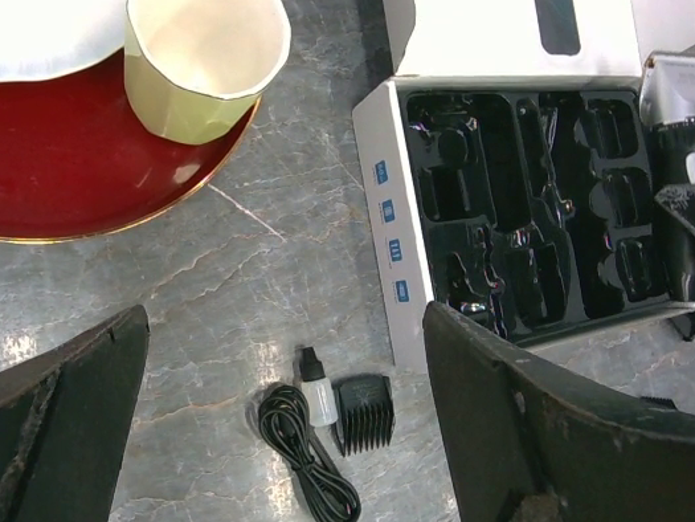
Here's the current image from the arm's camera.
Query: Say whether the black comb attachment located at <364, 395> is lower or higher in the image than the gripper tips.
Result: lower
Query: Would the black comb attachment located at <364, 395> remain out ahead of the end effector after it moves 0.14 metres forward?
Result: no
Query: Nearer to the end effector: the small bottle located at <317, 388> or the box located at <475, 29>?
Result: small bottle
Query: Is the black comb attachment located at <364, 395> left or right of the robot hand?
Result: right
